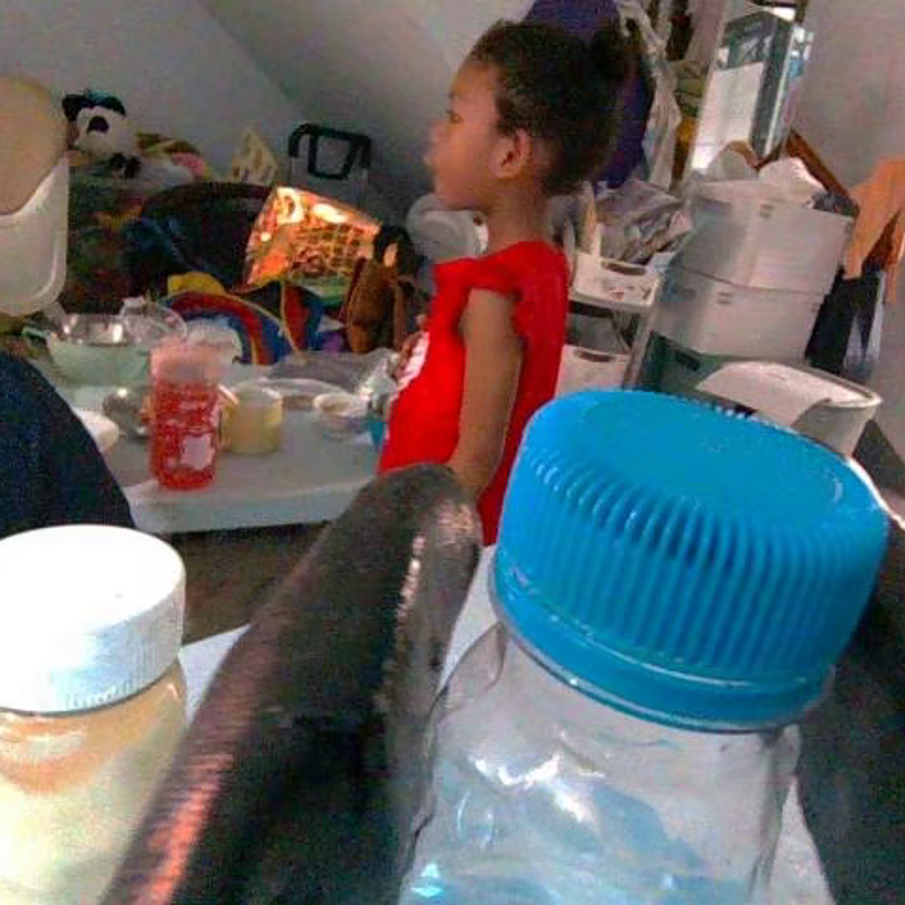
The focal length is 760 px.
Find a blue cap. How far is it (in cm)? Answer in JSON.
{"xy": [691, 547], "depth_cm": 5.7}
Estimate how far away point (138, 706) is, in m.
0.15
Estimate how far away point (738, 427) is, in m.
0.08
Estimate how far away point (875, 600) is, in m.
0.07
